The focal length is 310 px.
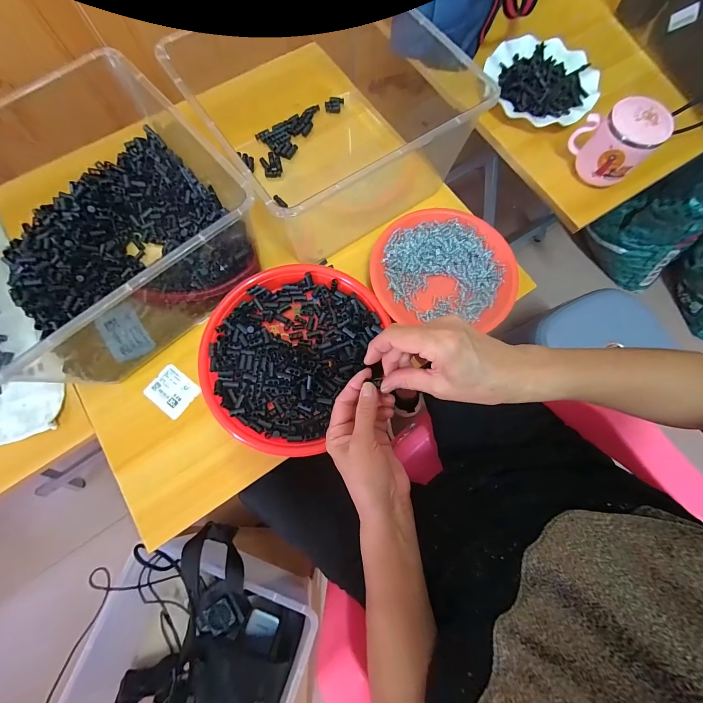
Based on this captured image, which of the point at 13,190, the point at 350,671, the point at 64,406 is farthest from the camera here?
the point at 13,190

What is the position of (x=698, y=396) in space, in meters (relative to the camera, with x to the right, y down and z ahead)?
(0.286, 0.037, 0.256)

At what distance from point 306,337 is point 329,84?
1.428 ft

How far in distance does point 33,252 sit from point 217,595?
58.7 cm

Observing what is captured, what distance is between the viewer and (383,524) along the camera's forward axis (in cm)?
27.7

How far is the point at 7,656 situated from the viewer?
32.44 inches

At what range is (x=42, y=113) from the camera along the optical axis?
617mm

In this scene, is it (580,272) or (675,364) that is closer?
(675,364)

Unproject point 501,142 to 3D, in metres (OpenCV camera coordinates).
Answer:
(0.245, -0.342, 0.508)

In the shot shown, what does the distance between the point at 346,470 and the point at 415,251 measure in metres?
0.30

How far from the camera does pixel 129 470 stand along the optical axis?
0.38 meters

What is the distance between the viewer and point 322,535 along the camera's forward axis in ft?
1.46

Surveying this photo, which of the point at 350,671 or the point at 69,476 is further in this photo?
the point at 69,476

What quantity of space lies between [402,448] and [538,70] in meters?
0.66

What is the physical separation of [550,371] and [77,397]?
1.773 feet

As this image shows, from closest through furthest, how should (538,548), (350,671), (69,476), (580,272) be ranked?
(538,548), (350,671), (69,476), (580,272)

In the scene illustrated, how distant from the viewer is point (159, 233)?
45.3 cm

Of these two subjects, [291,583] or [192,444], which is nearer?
[192,444]

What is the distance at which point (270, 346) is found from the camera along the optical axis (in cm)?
39.6

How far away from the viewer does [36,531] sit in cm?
92.1

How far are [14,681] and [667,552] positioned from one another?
148.0cm

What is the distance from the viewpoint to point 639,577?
0.21 metres

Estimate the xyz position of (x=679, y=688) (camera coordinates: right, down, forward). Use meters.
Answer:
(0.164, 0.168, 0.155)
